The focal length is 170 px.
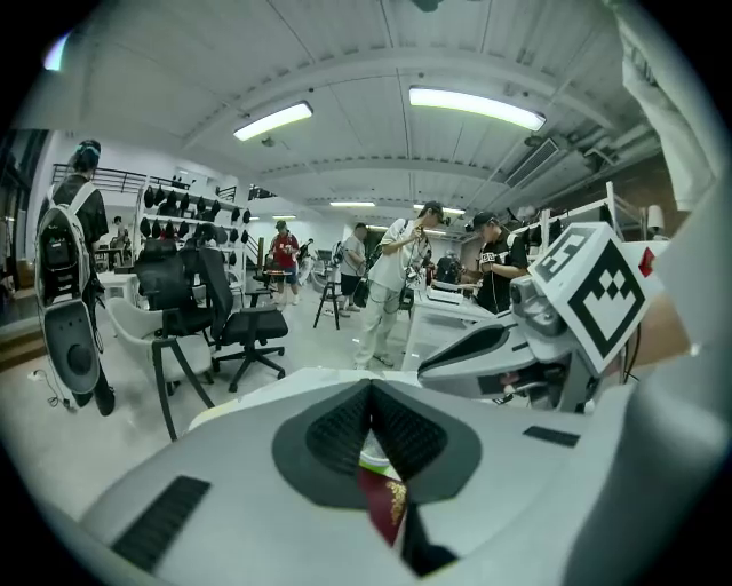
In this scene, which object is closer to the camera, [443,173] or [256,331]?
[256,331]

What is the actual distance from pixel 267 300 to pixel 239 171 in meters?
2.965

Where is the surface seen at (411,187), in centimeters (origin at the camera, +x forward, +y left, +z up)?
(342.8, -102.4, 237.8)

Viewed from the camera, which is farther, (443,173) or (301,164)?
(301,164)

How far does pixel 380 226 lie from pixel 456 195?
2.150 metres

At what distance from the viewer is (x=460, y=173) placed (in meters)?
2.279

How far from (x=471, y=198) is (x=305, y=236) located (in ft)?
14.847

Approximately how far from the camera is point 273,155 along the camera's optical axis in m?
2.545

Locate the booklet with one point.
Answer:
(386, 511)

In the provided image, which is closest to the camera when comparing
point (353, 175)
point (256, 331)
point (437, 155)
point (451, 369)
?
point (451, 369)

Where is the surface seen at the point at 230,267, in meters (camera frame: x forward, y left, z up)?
(2.849, 2.626, 0.514)

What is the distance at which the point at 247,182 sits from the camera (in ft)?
10.133

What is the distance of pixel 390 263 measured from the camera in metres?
1.443

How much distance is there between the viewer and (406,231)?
1.388 m

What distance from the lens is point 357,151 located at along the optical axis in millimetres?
2443

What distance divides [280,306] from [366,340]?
2220 millimetres

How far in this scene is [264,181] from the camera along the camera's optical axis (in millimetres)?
3299

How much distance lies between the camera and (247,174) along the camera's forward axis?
2.987 metres
